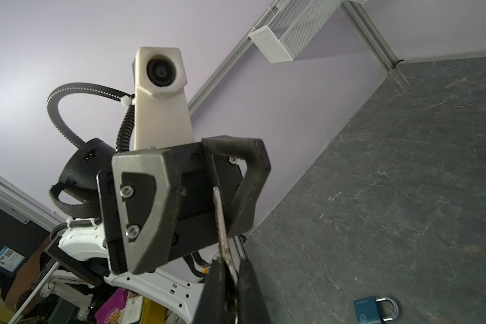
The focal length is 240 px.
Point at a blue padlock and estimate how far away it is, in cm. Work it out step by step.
Location: (366, 306)
Edge pixels: (356, 315), (397, 307)
Apparent span = sqrt((397 - 356)^2 + (315 - 307)^2) = 42 px
Actual span: about 6.2 cm
Distance from the camera = focal length * actual span / apparent span = 240 * 6.2 / 42 = 35.4 cm
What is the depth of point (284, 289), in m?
0.525
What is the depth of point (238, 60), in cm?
68.8
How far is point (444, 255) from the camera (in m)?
0.351
